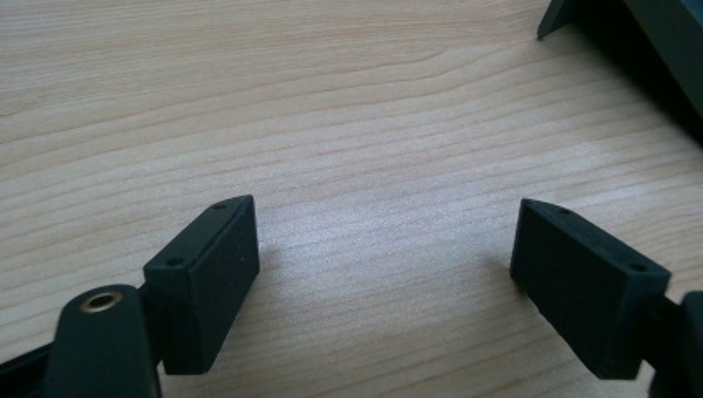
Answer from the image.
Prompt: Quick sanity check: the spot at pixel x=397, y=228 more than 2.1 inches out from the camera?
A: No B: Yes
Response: B: Yes

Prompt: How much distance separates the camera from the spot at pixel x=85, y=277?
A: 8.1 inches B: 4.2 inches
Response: B: 4.2 inches

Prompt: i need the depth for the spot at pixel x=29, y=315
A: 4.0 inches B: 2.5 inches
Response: A: 4.0 inches

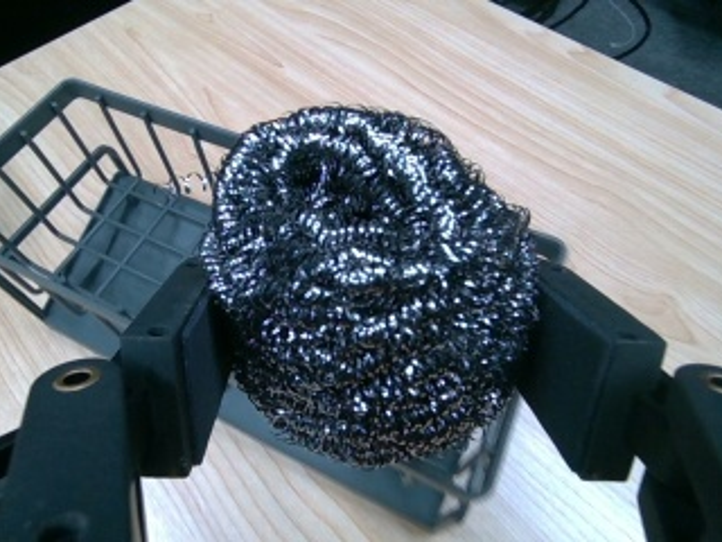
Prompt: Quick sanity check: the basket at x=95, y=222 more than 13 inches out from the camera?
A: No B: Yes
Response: A: No

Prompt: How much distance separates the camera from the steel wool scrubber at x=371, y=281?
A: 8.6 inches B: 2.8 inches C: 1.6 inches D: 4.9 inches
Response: B: 2.8 inches

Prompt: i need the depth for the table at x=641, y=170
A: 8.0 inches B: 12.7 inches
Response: B: 12.7 inches

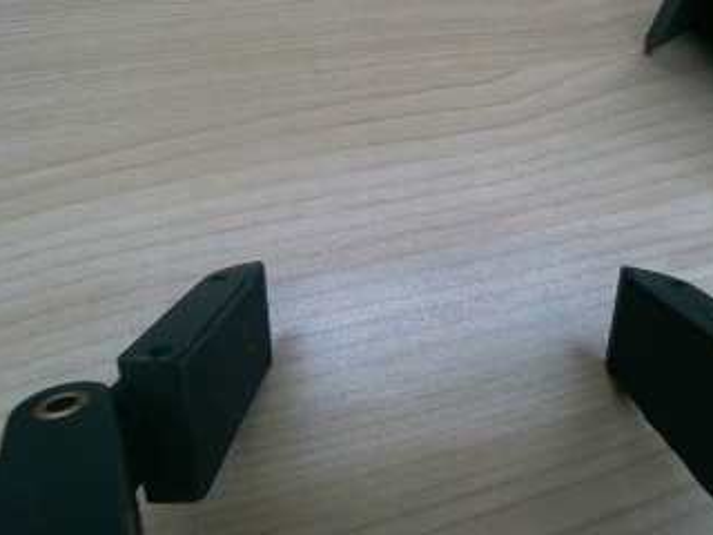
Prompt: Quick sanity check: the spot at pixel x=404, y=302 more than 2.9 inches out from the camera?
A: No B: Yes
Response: B: Yes

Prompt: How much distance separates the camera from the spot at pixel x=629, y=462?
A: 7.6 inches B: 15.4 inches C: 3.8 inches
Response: C: 3.8 inches

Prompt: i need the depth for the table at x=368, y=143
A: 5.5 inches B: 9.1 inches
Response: A: 5.5 inches

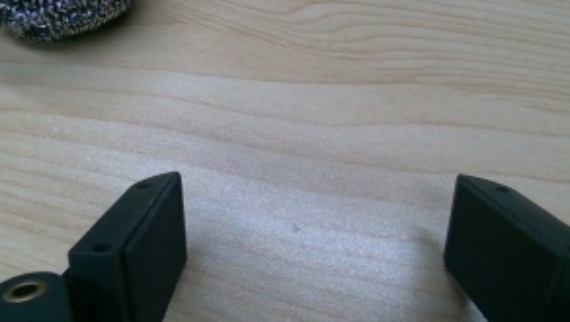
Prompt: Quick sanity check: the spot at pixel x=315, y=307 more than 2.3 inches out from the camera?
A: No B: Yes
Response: B: Yes

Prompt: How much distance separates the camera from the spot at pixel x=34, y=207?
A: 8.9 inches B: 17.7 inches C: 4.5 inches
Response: C: 4.5 inches

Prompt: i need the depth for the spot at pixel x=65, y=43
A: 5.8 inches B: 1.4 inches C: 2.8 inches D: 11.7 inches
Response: A: 5.8 inches

